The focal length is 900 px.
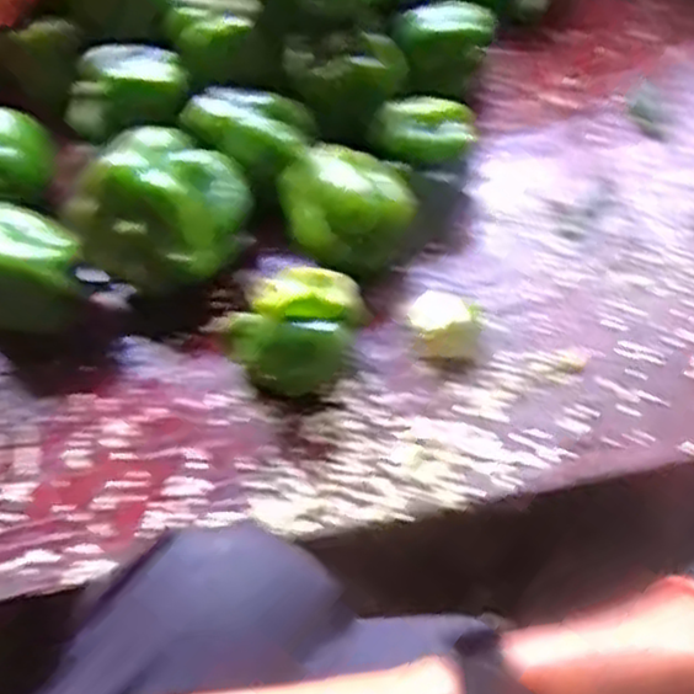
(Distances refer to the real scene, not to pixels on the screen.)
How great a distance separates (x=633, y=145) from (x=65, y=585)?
0.51 metres

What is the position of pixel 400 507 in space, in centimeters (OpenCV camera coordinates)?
(3.3, 9.9, 54.3)

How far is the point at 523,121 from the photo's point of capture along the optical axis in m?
0.70

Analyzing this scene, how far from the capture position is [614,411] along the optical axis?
55.7cm

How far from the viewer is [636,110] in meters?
0.71

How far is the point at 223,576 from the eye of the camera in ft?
1.58

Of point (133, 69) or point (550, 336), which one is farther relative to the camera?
point (133, 69)

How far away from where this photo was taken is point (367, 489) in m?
0.55

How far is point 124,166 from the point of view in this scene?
0.59 meters

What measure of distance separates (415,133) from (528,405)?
0.20 meters

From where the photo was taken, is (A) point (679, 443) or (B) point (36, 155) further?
(B) point (36, 155)

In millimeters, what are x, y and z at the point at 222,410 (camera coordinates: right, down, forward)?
(-79, 42, 595)

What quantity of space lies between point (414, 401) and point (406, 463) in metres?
0.05

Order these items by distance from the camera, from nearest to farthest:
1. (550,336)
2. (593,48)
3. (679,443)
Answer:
(679,443)
(550,336)
(593,48)

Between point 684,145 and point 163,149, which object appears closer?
point 163,149

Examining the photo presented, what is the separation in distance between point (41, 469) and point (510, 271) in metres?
0.34

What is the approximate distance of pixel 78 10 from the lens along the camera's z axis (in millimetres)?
728

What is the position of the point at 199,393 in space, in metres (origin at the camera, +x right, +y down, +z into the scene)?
(-0.094, 0.032, 0.606)

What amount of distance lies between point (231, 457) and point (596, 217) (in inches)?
12.16

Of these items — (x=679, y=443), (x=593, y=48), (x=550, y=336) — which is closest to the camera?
(x=679, y=443)

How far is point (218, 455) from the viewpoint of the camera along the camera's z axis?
578 millimetres

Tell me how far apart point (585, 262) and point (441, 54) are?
0.647 ft

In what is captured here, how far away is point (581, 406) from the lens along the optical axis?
562 millimetres
